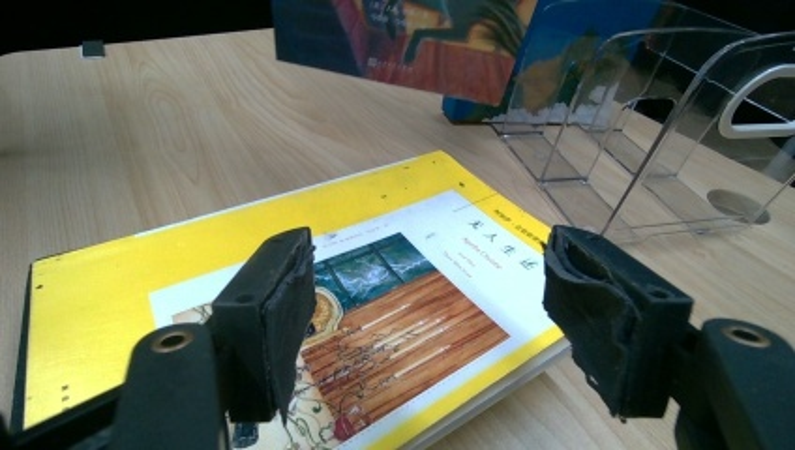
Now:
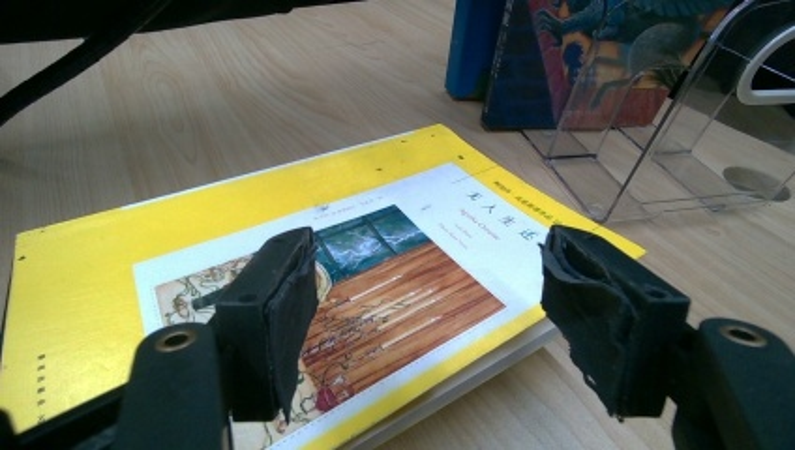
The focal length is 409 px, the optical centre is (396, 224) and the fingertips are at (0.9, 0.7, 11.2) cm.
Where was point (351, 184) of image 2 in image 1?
[357, 212]
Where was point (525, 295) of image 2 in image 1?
[528, 326]
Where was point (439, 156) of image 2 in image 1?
[441, 183]
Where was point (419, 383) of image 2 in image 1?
[431, 412]
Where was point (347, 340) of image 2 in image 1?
[361, 369]
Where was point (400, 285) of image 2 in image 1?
[409, 314]
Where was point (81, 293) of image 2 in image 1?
[100, 322]
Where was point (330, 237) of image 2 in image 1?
[340, 265]
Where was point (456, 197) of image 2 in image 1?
[459, 225]
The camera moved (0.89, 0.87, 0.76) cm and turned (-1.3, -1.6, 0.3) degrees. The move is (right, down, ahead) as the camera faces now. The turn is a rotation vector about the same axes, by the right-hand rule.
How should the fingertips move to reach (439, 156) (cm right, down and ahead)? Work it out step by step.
In image 1: (441, 183)
Lens distortion: small
With the camera's turn undone = (441, 183) rotated by (1.3, 1.6, -0.3) degrees = (452, 173)
Parallax in y = 173 − 156 = 17 px
Pixels from centre = 173 − 224 = -51 px
Depth = (focal length × move down − pixels from centre × move ahead) / parallax = (409 × 0.87 − (-51) × 0.76) / 17 = (355.83 − (-38.76)) / 17 = 394.59 / 17 = 23.2 cm
Right of the camera = (x − centre x) × depth / focal length = (439 − 396) × 23.2 / 409 = 2.4 cm
Down from the camera = (y − centre y) × depth / focal length = (156 − 224) × 23.2 / 409 = -3.9 cm
Offset = (right, down, depth) − fingertips = (2.4, -3.9, 23.2) − (0.9, 0.7, 11.2) = (1.5, -4.6, 12.0) cm
Between the fingers? no
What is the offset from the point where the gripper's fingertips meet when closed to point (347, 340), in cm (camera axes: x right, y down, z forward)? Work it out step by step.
In image 1: (361, 369)
Lens distortion: small
With the camera's turn undone = (361, 369) rotated by (1.3, 1.6, -0.3) degrees = (373, 359)
Parallax in x = 373 − 347 = 26 px
Pixels from centre = 373 − 396 = -23 px
Depth = (focal length × move right − pixels from centre × move ahead) / parallax = (409 × 0.89 − (-23) × 0.76) / 26 = (364.01 − (-17.48)) / 26 = 381.49 / 26 = 14.7 cm
Right of the camera = (x − centre x) × depth / focal length = (347 − 396) × 14.7 / 409 = -1.8 cm
Down from the camera = (y − centre y) × depth / focal length = (340 − 224) × 14.7 / 409 = 4.2 cm
Offset = (right, down, depth) − fingertips = (-1.8, 4.2, 14.7) − (0.9, 0.7, 11.2) = (-2.7, 3.5, 3.5) cm
Between the fingers? no
